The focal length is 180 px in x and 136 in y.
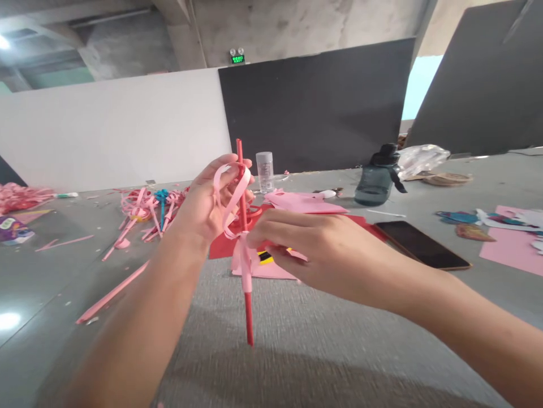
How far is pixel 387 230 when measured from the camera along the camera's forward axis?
0.481 meters

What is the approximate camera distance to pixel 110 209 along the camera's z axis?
67.3cm

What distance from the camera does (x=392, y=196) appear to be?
0.656m

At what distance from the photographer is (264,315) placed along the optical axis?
0.286 metres

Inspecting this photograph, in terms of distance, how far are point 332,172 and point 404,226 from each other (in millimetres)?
508

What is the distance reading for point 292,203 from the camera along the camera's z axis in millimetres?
601

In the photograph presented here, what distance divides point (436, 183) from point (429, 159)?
4.77 inches

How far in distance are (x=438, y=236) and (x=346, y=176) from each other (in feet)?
1.569

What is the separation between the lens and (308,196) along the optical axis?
26.12 inches

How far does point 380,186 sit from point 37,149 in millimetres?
1804

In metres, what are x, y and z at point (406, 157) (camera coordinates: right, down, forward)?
(0.487, -0.227, 0.748)

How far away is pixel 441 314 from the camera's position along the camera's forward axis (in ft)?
0.436

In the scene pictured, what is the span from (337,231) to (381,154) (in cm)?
48.3

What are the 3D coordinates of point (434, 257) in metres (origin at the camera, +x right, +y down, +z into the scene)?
(0.306, 0.137, 0.397)

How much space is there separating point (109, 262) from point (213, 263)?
0.896 feet

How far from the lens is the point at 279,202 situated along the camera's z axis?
624 millimetres

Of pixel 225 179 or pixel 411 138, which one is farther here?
pixel 411 138

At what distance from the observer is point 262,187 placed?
0.689 m

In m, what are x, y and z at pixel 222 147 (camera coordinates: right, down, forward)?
(-0.242, -0.363, 0.844)
